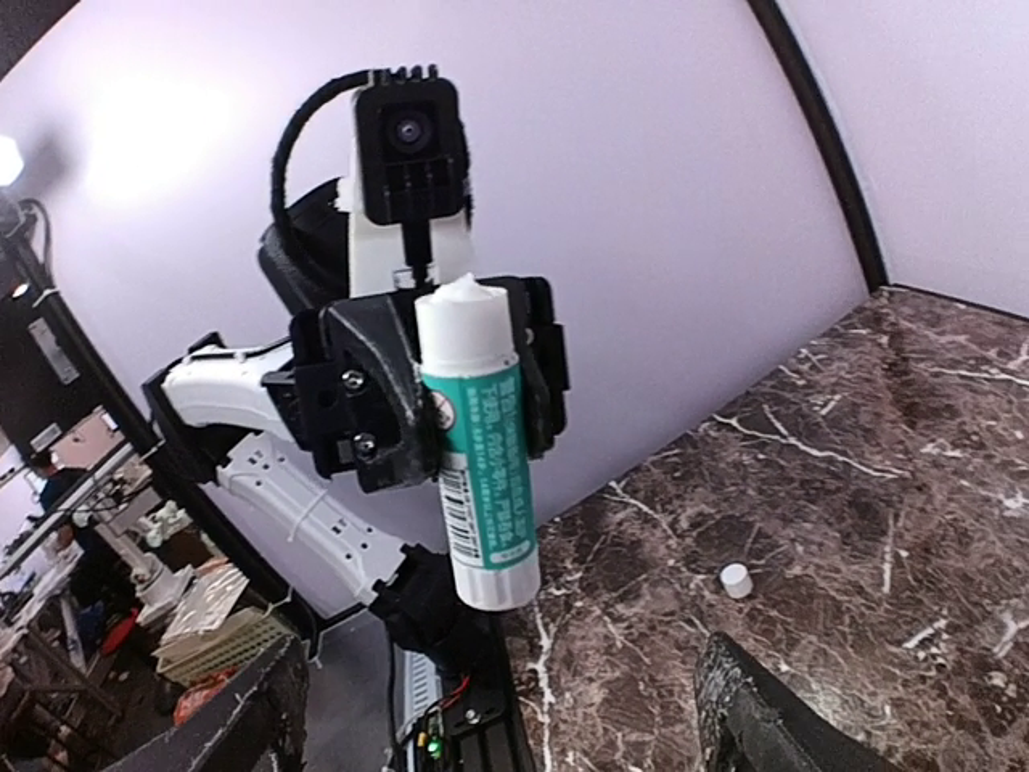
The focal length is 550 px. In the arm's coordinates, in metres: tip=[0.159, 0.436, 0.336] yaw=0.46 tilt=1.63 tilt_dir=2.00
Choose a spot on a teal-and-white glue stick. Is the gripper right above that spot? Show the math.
Teal-and-white glue stick: pixel (470, 361)
Where the gripper would land: below the picture
Error right in the picture ≈ 0.016 m
Error up in the picture ≈ 0.043 m
Picture right, in the arm's axes = (cos(yaw), sin(yaw)) = (cos(0.46), sin(0.46)) = (0.896, 0.444)
Picture up, in the arm's axes = (-sin(yaw), cos(yaw)) = (-0.444, 0.896)
Move = error right · picture right + error up · picture up = 0.016 · (0.896, 0.444) + 0.043 · (-0.444, 0.896) = (-0.005, 0.046) m
Target = tip + move = (0.159, 0.436) + (-0.005, 0.046) = (0.154, 0.482) m
Length of the move = √((-0.005)² + 0.046²) = 0.046 m
Lined up (within 0.02 m)? 0.046 ≥ 0.02, so no
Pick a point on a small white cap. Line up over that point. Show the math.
Small white cap: pixel (737, 583)
Where the gripper would land: below the picture
Error right in the picture ≈ 0.063 m
Error up in the picture ≈ 0.265 m
Picture right, in the arm's axes = (cos(yaw), sin(yaw)) = (cos(0.46), sin(0.46)) = (0.896, 0.444)
Picture up, in the arm's axes = (-sin(yaw), cos(yaw)) = (-0.444, 0.896)
Move = error right · picture right + error up · picture up = 0.063 · (0.896, 0.444) + 0.265 · (-0.444, 0.896) = (-0.061, 0.265) m
Target = tip + move = (0.159, 0.436) + (-0.061, 0.265) = (0.098, 0.701) m
Length of the move = √((-0.061)² + 0.265²) = 0.272 m
Lined up already (within 0.02 m)? 0.272 ≥ 0.02, so no
